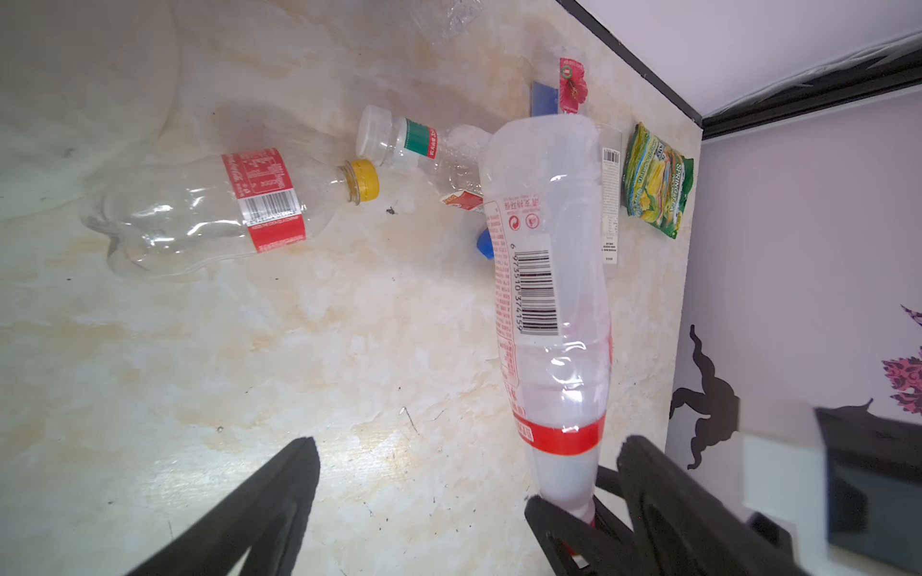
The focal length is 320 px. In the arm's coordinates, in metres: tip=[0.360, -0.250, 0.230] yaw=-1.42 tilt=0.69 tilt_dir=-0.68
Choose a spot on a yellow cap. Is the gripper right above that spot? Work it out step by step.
Yellow cap: at (363, 181)
Spot straight below the gripper: (332, 334)
Offset right in the image: about 0.015 m
Offset up in the image: about 0.115 m
Image right, in the arm's axes = (cos(yaw), sin(yaw)) = (cos(-1.42), sin(-1.42)) = (0.150, -0.989)
Image up, in the arm's axes = (-sin(yaw), cos(yaw)) = (0.989, 0.150)
Move = offset right * image right + offset up * image up = 0.015 * (0.150, -0.989) + 0.115 * (0.989, 0.150) = (0.116, 0.002) m
Target = tip + move = (0.360, -0.250) + (0.116, 0.002) = (0.476, -0.248) m
Distance to move = sqrt(0.116^2 + 0.002^2) = 0.116 m
Lined up (within 0.02 m)? 0.116 >= 0.02, so no
